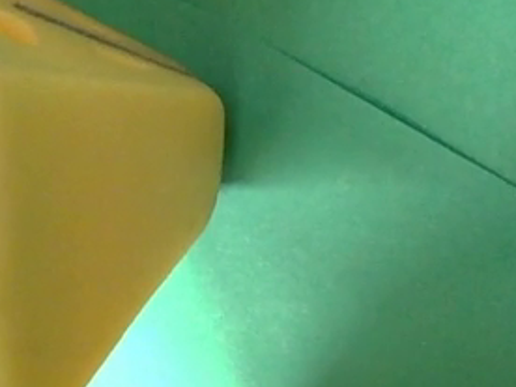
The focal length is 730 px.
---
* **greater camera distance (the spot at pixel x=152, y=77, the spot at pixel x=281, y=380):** the spot at pixel x=281, y=380
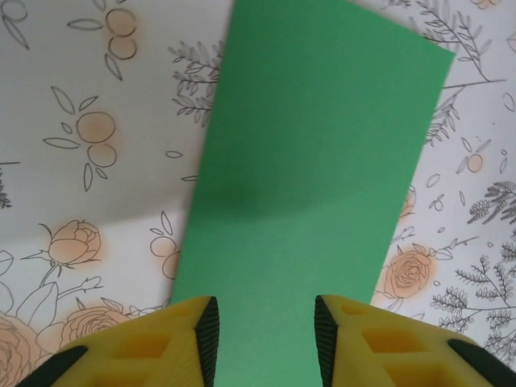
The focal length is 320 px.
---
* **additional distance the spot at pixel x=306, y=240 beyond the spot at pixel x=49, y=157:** 2.7 centimeters
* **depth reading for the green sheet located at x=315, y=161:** 13.4 centimeters
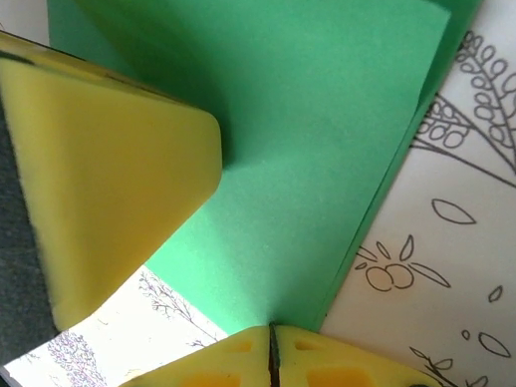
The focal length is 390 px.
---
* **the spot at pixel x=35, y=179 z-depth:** 4.7 centimeters
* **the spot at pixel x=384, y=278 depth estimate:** 7.0 centimeters
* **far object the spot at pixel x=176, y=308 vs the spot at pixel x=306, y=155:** the spot at pixel x=176, y=308
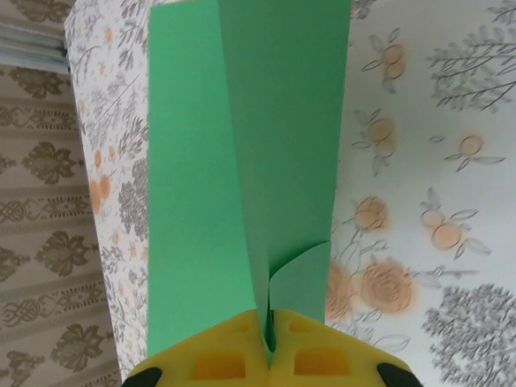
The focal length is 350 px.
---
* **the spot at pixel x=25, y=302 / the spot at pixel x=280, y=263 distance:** 50.5 centimeters
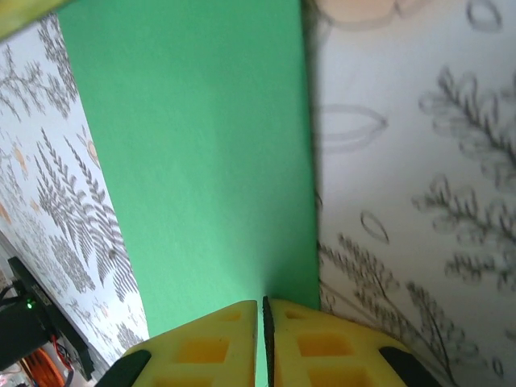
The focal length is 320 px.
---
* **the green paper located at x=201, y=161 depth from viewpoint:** 8.9 centimeters
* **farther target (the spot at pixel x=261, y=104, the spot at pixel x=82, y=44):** the spot at pixel x=82, y=44
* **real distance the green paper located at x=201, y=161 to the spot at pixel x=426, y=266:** 6.1 centimeters
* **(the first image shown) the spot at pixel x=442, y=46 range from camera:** 6.5 centimeters
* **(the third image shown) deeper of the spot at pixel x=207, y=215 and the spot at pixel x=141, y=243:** the spot at pixel x=207, y=215
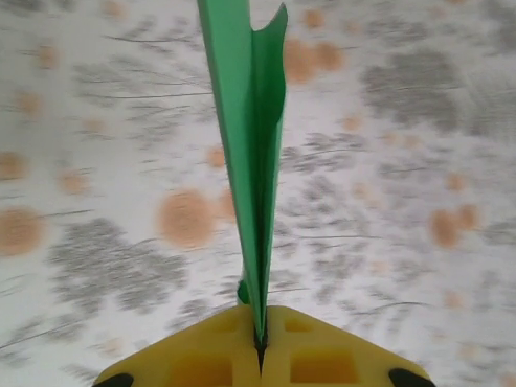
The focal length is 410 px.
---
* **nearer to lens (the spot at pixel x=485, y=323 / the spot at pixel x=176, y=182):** the spot at pixel x=176, y=182
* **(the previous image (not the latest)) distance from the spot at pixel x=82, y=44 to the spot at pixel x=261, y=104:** 7.8 centimeters
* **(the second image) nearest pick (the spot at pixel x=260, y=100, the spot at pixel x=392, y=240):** the spot at pixel x=260, y=100
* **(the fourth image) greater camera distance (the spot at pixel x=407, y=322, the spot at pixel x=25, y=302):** the spot at pixel x=25, y=302
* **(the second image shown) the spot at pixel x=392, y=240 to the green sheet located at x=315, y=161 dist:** 5.9 centimeters
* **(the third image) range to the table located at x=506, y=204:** 5.3 centimeters
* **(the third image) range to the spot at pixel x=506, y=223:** 5.4 centimeters
